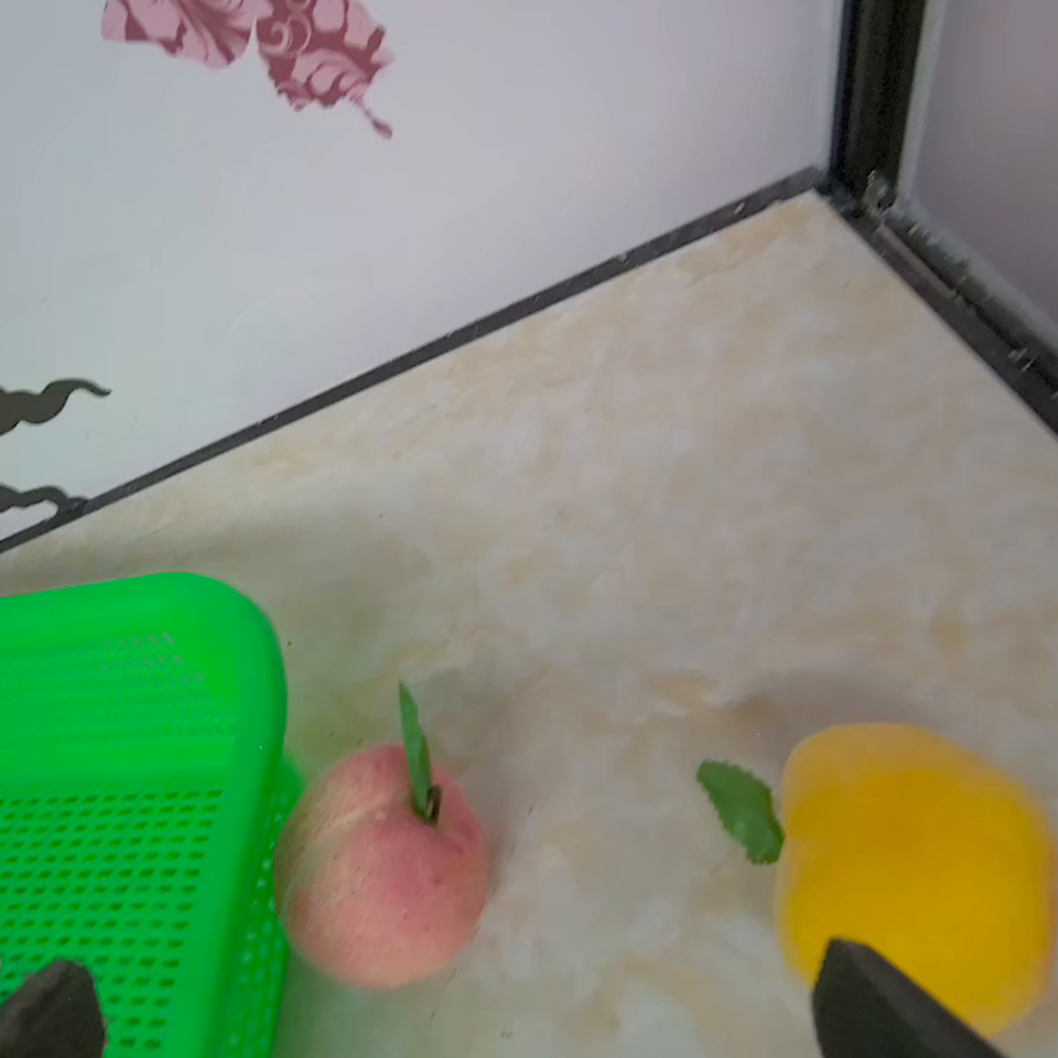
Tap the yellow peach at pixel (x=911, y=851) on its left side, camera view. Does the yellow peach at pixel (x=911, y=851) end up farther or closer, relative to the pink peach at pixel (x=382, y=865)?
farther

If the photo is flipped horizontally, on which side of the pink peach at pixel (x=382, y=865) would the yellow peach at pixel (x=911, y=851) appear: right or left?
left

